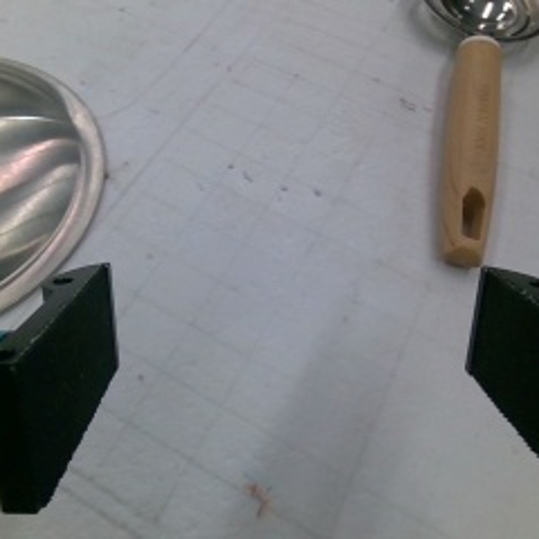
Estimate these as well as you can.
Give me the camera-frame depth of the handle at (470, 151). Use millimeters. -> Looks like 201 mm.
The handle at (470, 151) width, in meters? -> Roughly 0.021 m.
